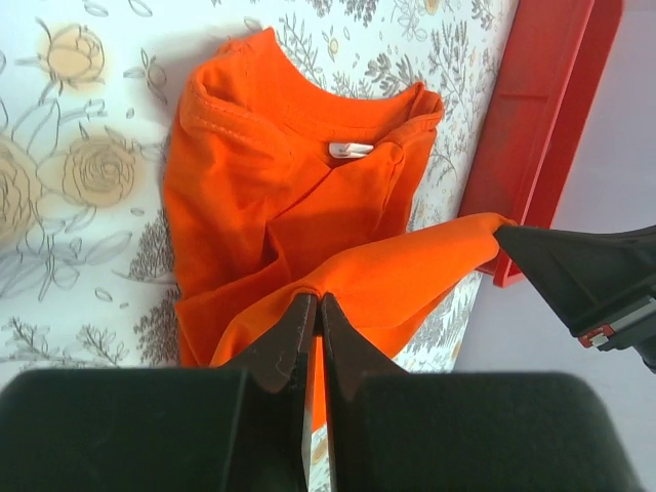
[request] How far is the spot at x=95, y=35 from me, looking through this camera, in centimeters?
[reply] Estimated at 13.6 cm.
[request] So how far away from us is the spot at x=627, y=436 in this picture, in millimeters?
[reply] Close to 631 mm.
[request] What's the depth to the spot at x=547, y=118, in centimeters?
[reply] Around 42.9 cm.
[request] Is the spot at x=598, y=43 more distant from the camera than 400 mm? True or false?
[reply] true
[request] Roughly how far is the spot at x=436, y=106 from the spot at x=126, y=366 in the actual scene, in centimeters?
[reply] Straight line: 28.0 cm.
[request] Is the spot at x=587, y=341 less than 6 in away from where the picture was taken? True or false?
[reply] false
